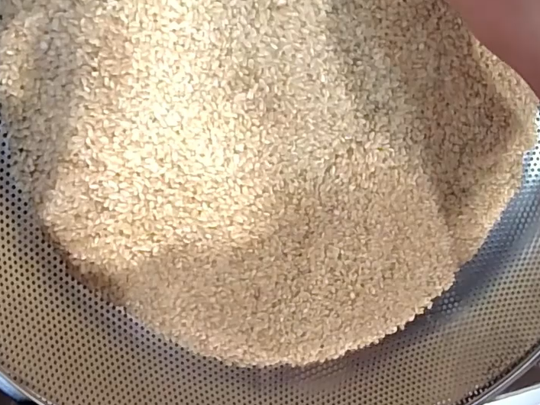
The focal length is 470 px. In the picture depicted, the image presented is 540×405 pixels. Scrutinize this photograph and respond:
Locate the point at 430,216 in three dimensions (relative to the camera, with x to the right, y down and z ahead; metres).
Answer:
(0.099, 0.009, 0.276)

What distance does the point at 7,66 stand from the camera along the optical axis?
0.596ft

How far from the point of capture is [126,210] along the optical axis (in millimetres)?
232

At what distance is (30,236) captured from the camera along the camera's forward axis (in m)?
0.214

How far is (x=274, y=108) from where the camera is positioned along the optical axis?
235 mm

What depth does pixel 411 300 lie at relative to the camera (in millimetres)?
291

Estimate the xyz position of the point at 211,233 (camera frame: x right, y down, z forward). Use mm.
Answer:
(-32, 17, 257)

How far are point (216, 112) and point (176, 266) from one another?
0.282 ft

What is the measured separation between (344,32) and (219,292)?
0.519ft

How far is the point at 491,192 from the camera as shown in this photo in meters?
0.281

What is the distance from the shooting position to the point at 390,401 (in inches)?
10.26

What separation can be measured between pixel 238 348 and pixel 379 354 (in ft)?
0.303

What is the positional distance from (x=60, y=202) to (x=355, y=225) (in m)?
0.163

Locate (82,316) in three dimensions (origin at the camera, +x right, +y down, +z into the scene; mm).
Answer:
(-99, 61, 230)

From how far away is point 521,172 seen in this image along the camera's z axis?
28.1 centimetres

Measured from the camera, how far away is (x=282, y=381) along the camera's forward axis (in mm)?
274
